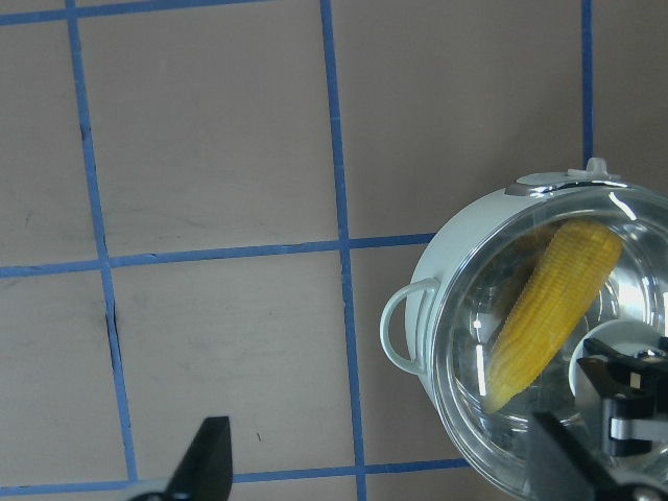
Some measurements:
Give the horizontal offset in the image from the fingertips to the lid at (x=460, y=406). (Unit: mm)
right by 81
What's the approach-axis offset to the lid at (x=460, y=406) from the fingertips? (Unit: mm) Just the number.
197
